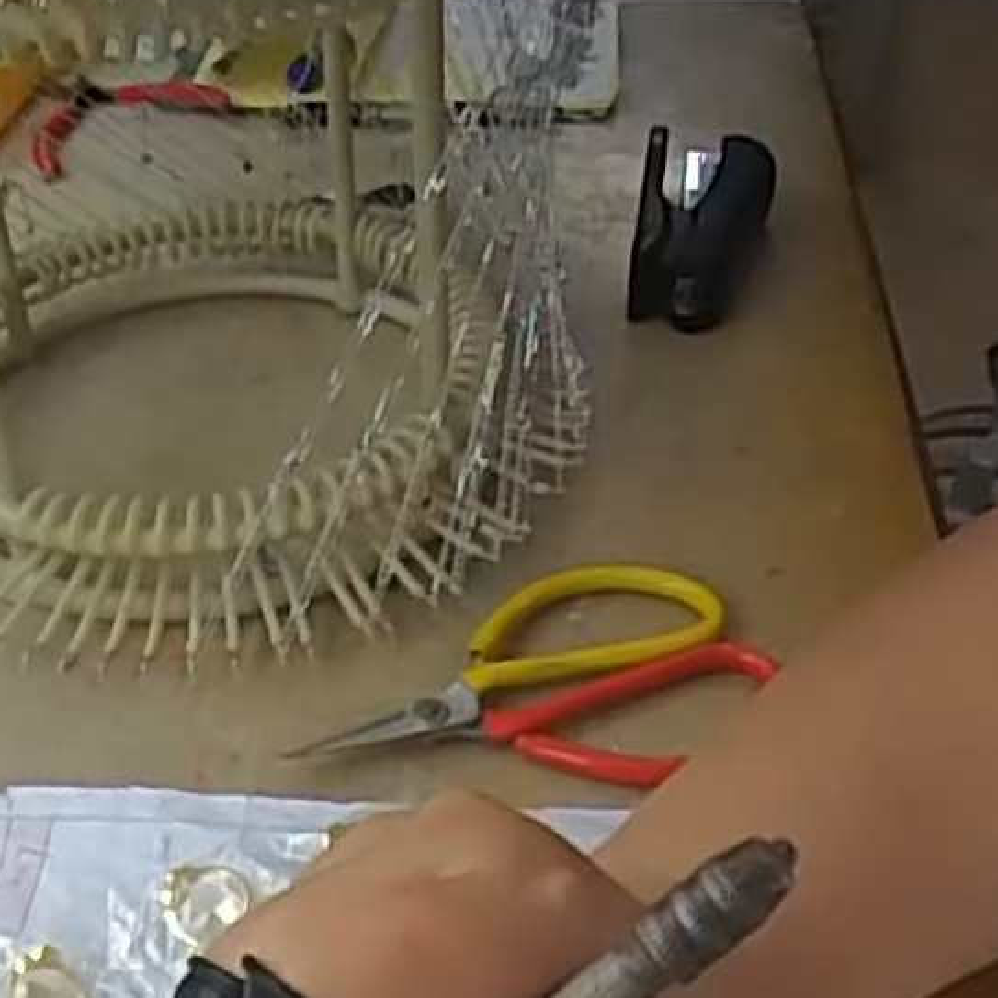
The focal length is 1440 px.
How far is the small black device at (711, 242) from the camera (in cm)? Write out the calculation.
Endpoints: (723, 136), (693, 333)
Physical size ≈ 7.9 cm
Size in the image = √((723 - 693)² + (333 - 136)²) = 199 px
Distance from the camera = focal length × physical size / size in the image = 1440 × 7.9 / 199 = 57.2 cm
